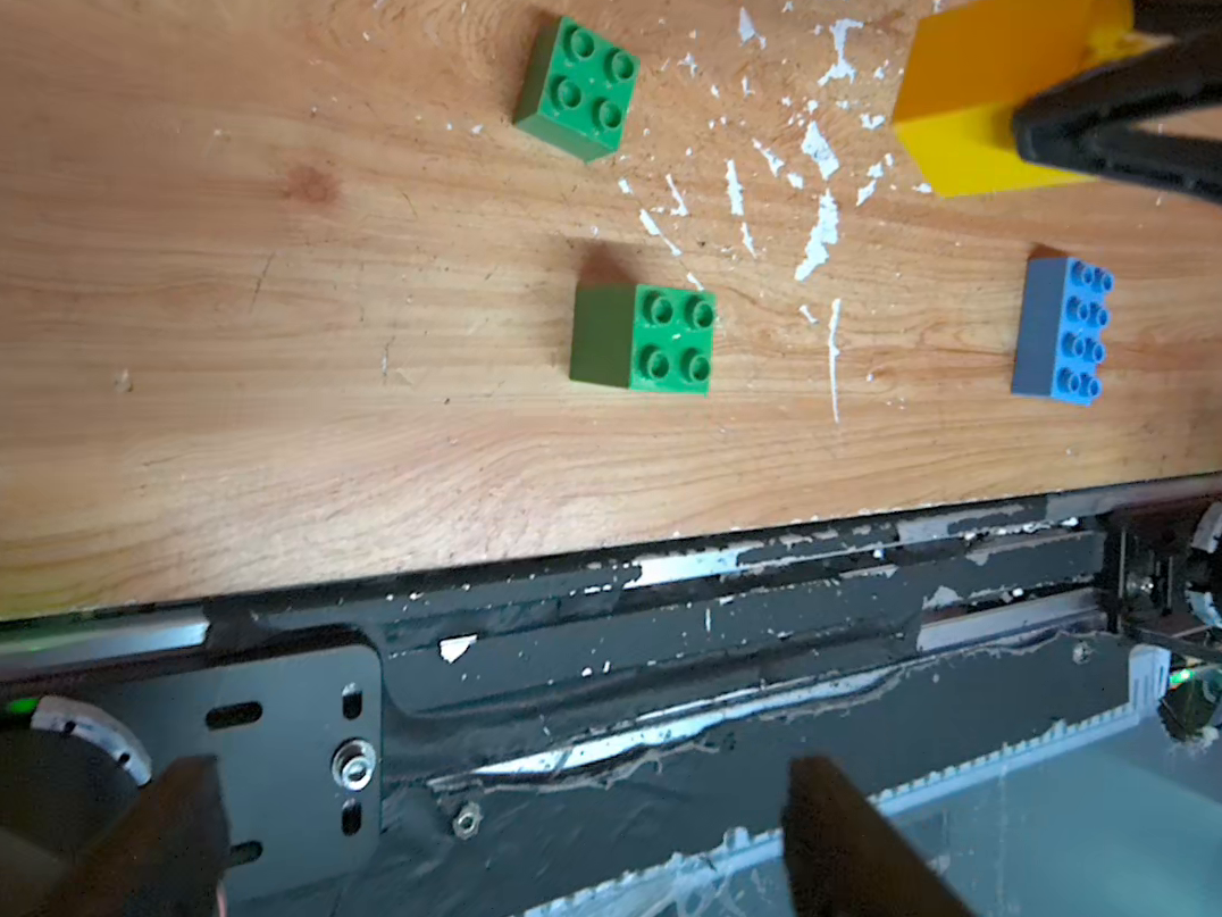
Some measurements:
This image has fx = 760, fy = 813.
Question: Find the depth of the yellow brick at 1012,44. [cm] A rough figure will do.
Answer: That's 19 cm.

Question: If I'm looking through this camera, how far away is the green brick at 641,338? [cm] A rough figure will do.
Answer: The green brick at 641,338 sits about 24 cm away.

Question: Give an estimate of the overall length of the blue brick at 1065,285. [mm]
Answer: I'd put the blue brick at 1065,285 at 63 mm.

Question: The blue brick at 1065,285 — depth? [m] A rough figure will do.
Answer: It's about 0.36 m away.

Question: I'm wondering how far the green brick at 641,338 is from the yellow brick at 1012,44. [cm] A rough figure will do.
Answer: Straight line: 12 cm.

